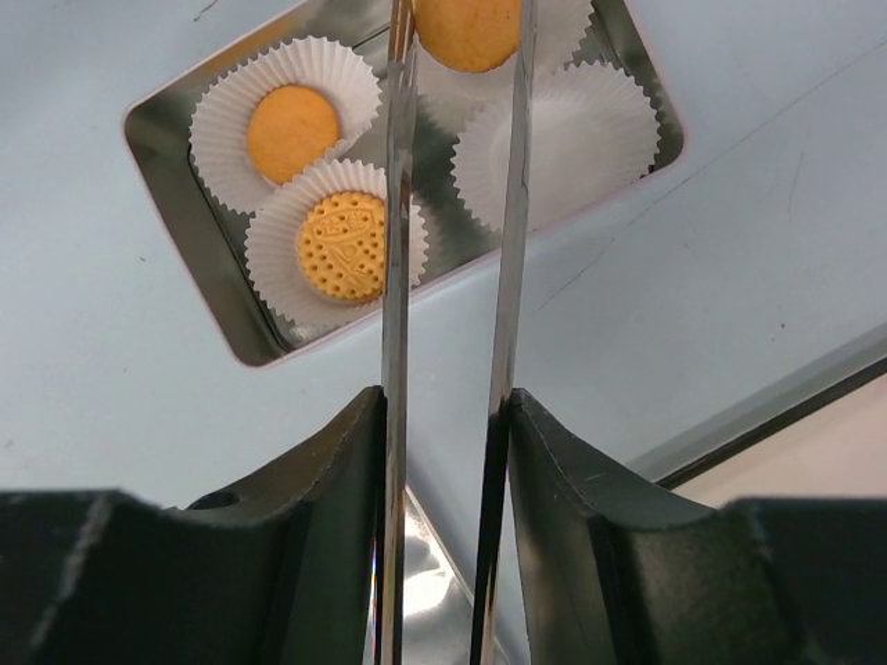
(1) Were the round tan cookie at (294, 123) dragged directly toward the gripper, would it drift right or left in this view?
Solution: right
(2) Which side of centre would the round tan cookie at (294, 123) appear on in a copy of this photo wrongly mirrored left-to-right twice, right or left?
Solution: left
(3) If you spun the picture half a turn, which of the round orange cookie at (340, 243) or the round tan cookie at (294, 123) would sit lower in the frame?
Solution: the round tan cookie
